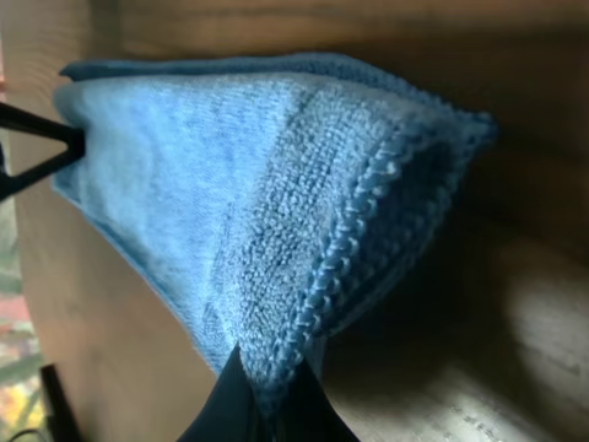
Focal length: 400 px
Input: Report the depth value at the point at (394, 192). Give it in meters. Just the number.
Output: 0.080
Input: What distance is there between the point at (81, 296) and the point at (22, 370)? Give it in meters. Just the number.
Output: 1.105
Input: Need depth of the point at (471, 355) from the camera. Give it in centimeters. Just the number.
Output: 8.7
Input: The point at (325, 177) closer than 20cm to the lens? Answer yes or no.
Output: Yes.
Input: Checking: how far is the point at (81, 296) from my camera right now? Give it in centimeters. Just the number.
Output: 36.8
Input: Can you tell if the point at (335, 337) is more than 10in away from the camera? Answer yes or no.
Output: No.
